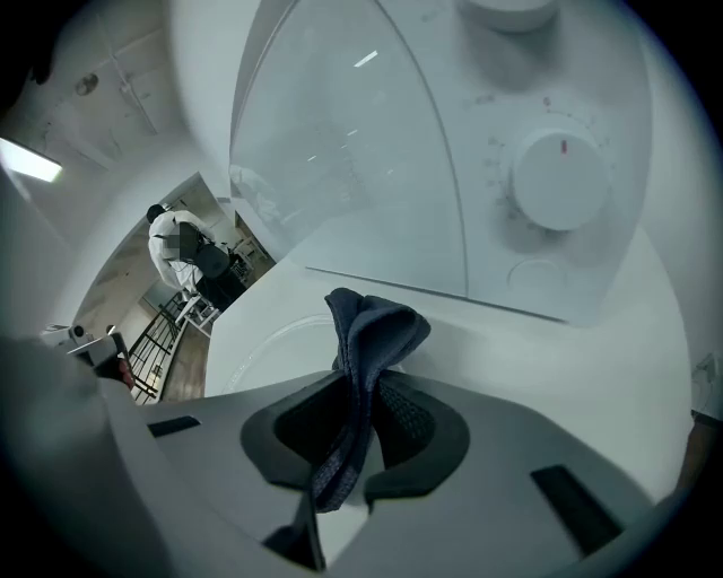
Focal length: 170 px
### pixel (x=343, y=146) or pixel (x=437, y=282) nearer to camera
Pixel (x=343, y=146).

### pixel (x=380, y=347) or pixel (x=261, y=160) nearer to camera
Pixel (x=380, y=347).

### pixel (x=488, y=299) or pixel (x=245, y=338) nearer to camera
Pixel (x=488, y=299).

### What's the camera depth reading for pixel (x=486, y=269) in centimetres?
~9.5 cm.

### Not the pixel distance, the real one: how far is pixel (x=486, y=269) from pixel (x=488, y=299) in centimetres?
~3.1 cm.

